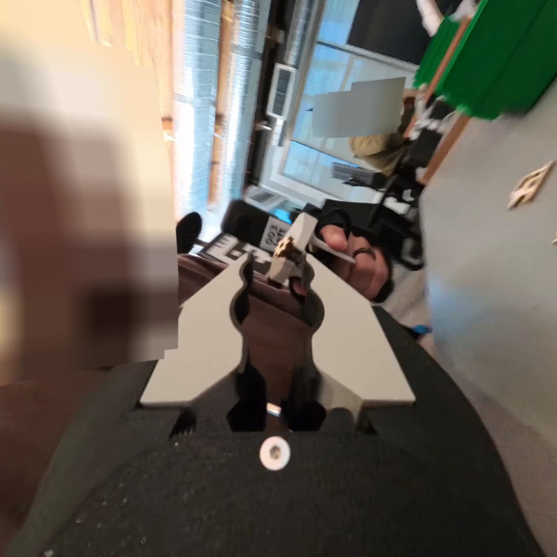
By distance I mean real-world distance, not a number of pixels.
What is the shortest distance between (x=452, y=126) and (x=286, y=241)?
0.700m

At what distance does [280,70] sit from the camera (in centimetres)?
389.2

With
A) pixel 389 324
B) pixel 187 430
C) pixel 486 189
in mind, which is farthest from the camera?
pixel 486 189

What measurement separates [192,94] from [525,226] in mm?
3165

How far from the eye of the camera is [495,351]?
161 mm

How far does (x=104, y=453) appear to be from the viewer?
0.173 ft

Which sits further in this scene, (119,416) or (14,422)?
(14,422)

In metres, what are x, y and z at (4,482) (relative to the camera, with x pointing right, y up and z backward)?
(-0.217, -0.162, -0.196)

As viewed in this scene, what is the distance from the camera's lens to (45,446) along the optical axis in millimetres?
218

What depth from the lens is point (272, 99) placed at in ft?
13.566

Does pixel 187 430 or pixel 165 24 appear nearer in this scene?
pixel 187 430

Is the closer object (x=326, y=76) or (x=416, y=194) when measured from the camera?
(x=416, y=194)

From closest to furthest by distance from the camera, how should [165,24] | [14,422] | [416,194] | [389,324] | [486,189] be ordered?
[389,324], [14,422], [486,189], [416,194], [165,24]

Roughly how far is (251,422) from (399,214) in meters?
1.150

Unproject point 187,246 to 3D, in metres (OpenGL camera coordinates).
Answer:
(-0.718, 0.250, -1.977)

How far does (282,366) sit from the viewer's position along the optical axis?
0.335 meters

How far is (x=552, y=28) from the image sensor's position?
24.9cm

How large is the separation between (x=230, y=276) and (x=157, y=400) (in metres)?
0.059

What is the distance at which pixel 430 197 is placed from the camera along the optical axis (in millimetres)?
553

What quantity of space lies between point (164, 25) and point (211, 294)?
384.2 cm

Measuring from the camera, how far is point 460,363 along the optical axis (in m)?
0.187

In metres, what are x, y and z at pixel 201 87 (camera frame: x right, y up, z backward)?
(-0.800, 1.968, -2.602)
